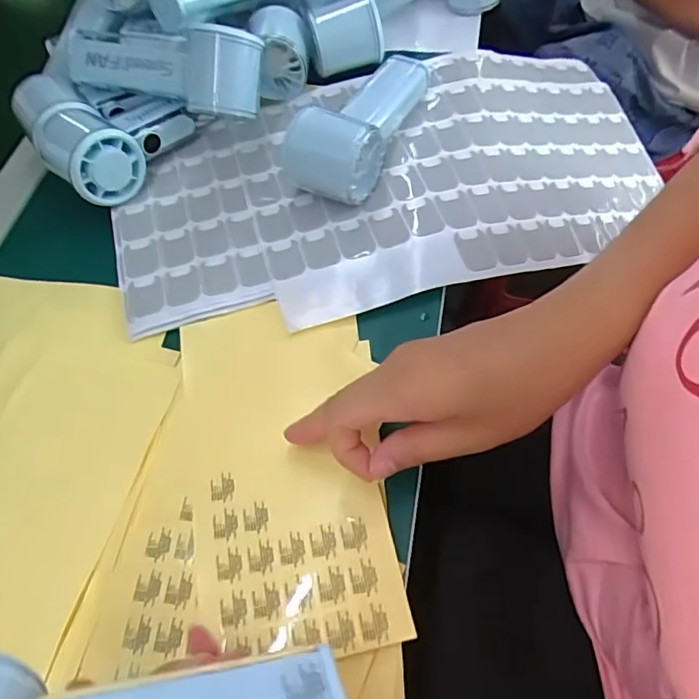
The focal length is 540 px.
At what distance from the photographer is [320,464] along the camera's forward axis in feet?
1.03

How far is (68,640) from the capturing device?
277 millimetres

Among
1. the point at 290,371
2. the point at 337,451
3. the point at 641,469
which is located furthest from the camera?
the point at 290,371

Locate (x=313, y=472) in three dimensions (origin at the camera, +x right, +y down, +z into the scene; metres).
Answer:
(-0.021, 0.071, 0.310)

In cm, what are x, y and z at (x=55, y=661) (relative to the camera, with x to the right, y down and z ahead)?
(-14.9, 15.8, 27.2)

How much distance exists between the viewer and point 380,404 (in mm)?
241

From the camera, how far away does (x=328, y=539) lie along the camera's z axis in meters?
0.29

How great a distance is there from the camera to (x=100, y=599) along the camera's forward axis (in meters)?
0.28

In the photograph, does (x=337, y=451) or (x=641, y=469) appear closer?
(x=641, y=469)

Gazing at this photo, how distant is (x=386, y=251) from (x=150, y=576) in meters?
0.25

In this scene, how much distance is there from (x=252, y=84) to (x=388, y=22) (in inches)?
7.20

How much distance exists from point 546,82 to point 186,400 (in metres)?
0.43

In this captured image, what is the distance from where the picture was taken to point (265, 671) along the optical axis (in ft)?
0.61

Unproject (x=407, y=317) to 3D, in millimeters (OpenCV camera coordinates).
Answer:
(39, -22, 365)

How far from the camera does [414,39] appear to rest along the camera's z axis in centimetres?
52.8

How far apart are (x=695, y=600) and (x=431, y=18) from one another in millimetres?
539

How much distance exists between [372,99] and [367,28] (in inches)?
3.48

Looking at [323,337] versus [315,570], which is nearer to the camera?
[315,570]

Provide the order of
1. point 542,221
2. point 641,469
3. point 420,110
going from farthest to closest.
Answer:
point 420,110
point 542,221
point 641,469

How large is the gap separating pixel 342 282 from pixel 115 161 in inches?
7.84

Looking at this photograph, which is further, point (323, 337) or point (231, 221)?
point (231, 221)

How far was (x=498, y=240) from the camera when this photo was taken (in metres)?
0.39

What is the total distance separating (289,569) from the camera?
280mm
